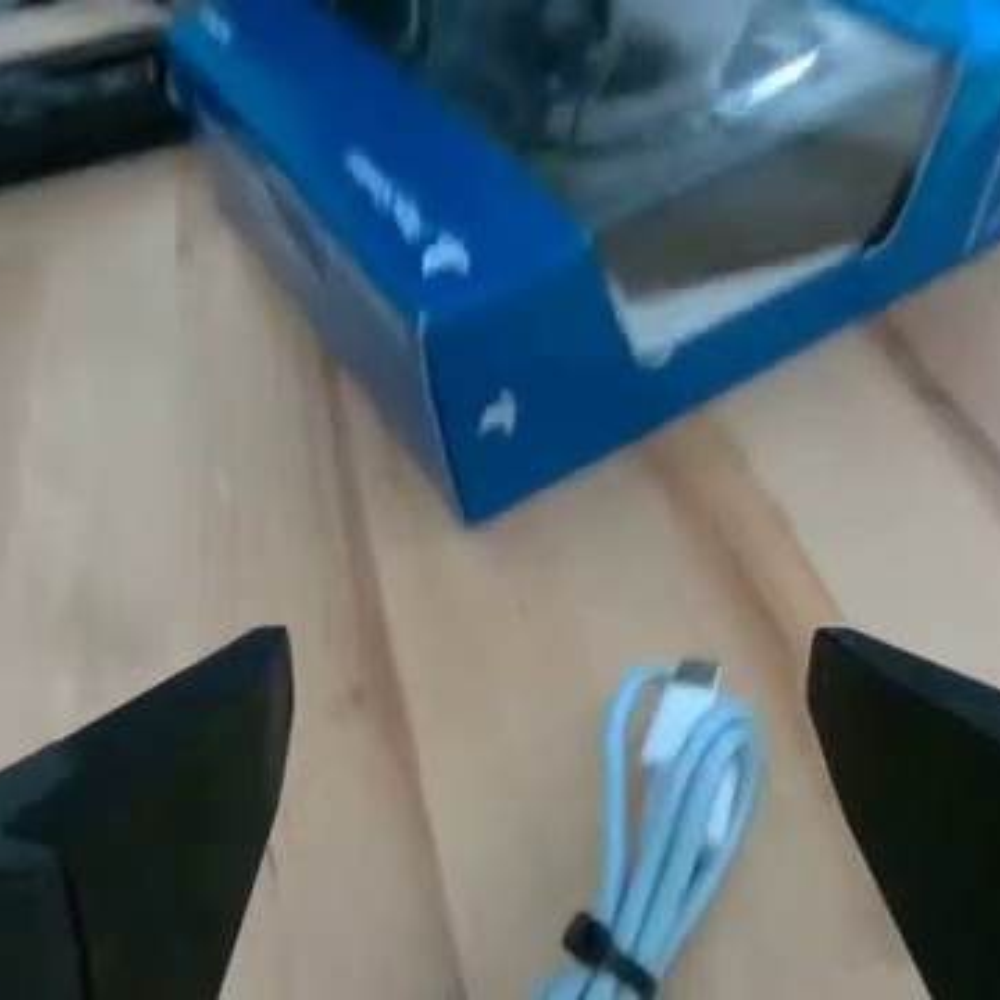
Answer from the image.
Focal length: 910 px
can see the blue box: yes
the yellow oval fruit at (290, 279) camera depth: not in the image
